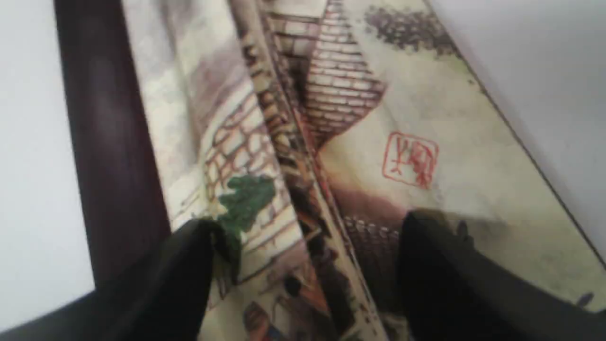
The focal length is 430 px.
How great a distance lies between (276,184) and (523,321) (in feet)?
0.174

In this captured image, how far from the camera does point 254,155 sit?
0.324 feet

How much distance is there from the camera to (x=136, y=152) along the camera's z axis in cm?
12.6

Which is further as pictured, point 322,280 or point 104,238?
point 104,238

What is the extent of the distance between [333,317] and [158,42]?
0.088m

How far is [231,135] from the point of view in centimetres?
10.3

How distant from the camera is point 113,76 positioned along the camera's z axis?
0.415 feet

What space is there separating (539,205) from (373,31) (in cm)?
6.3

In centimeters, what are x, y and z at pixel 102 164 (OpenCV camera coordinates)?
(-5.8, 0.6, 12.8)

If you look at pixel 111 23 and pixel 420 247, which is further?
pixel 111 23

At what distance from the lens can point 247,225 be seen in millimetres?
103

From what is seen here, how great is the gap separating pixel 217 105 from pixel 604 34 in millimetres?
108

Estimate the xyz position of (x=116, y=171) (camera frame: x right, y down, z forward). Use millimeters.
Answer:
(-54, 8, 128)

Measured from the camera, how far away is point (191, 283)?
10.2 centimetres

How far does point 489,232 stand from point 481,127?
0.028 meters

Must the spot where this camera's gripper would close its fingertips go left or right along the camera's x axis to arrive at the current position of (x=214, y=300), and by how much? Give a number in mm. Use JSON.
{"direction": "left", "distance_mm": 25}

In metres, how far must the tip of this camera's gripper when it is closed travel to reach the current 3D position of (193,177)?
0.038

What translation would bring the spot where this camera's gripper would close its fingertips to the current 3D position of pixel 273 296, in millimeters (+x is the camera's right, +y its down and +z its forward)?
(-8, 6, -21)

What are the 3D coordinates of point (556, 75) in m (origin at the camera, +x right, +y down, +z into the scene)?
(0.073, -0.020, 0.121)

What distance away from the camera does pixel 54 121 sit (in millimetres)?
133

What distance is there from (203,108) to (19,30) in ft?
0.248

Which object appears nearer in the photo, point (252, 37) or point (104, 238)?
point (252, 37)

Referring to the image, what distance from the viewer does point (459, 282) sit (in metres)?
0.083

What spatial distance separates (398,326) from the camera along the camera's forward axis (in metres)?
0.120
